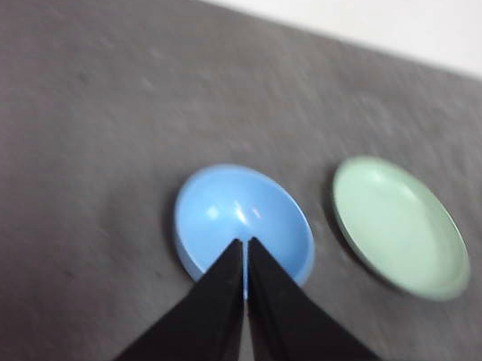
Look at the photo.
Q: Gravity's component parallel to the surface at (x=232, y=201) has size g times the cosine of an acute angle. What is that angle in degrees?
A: 36 degrees
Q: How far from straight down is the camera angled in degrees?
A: 45 degrees
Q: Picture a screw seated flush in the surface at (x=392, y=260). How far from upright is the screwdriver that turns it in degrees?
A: 1 degree
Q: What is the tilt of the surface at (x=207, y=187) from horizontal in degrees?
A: 64 degrees
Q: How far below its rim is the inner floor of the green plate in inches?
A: 0.9 inches
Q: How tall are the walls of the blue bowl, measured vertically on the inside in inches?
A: 1.7 inches
